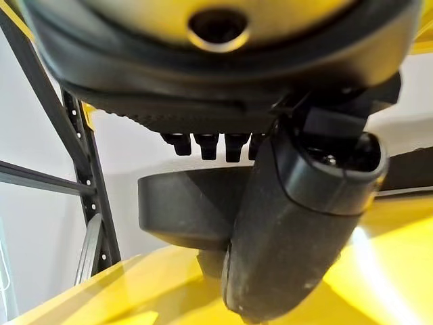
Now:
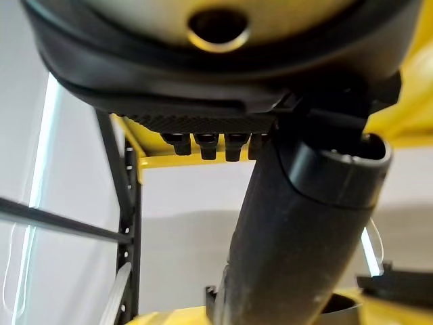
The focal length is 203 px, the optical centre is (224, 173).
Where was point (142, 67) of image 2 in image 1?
on the gripper
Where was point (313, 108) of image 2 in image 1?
on the gripper
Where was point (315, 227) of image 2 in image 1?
on the gripper
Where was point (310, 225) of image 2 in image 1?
on the gripper
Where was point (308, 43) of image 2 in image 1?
on the gripper
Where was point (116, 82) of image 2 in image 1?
on the gripper
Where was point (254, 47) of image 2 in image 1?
on the gripper
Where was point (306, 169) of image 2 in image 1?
on the gripper
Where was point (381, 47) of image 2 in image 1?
on the gripper
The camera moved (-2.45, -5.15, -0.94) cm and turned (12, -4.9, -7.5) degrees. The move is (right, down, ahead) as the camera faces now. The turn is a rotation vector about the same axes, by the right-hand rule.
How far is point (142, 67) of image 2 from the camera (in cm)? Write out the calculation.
Match in image 1: it moves with the camera, so can't triangulate
Depth by eye ≈ 5.0 cm
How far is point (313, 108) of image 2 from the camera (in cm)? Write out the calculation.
Match in image 1: it moves with the camera, so can't triangulate
Depth by eye ≈ 5.6 cm
